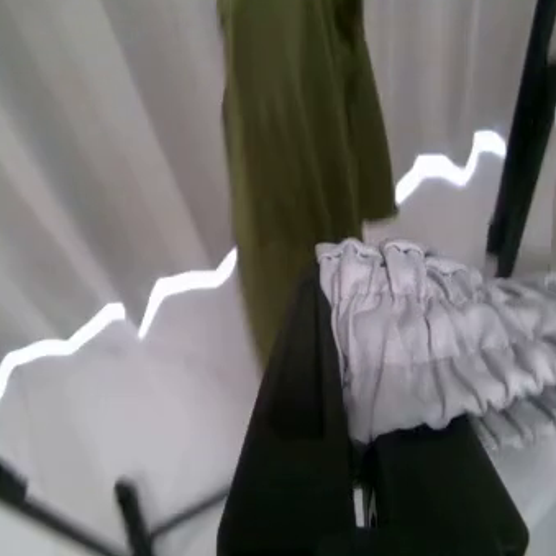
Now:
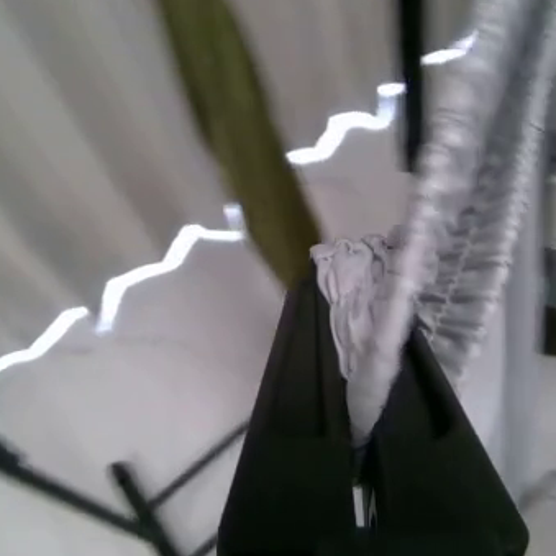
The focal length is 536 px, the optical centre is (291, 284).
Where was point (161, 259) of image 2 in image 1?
[213, 269]
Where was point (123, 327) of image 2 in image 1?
[155, 337]
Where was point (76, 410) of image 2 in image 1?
[95, 415]
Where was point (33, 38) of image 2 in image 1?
[129, 38]
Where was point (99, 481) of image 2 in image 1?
[106, 500]
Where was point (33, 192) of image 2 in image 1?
[98, 189]
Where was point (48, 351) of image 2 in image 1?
[80, 348]
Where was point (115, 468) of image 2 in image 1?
[119, 484]
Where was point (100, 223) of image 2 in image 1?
[158, 229]
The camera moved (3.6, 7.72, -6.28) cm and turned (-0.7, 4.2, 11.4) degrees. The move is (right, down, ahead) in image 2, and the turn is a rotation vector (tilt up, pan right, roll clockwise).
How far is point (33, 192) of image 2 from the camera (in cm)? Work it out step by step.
Same point in image 1: (98, 189)
Lens distortion: small
Corrected for the turn = (98, 189) rotated by (0.7, -4.2, -11.4) degrees = (36, 225)
Shift in y = 225 - 192 = 33 px
Pixels from centre = 225 - 284 = -59 px
Depth = (focal length * move down - pixels from centre * move ahead) / shift = (536 * 7.72 - (-59) * (-6.28)) / 33 = (4137.92 - 370.52) / 33 = 3767.4 / 33 = 114.2 cm
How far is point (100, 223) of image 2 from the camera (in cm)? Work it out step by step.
Same point in image 1: (158, 229)
Lens distortion: small
Corrected for the turn = (158, 229) rotated by (0.7, -4.2, -11.4) degrees = (106, 253)
Shift in y = 253 - 223 = 30 px
Pixels from centre = 253 - 284 = -31 px
Depth = (focal length * move down - pixels from centre * move ahead) / shift = (536 * 7.72 - (-31) * (-6.28)) / 30 = (4137.92 - 194.68) / 30 = 3943.24 / 30 = 131.4 cm
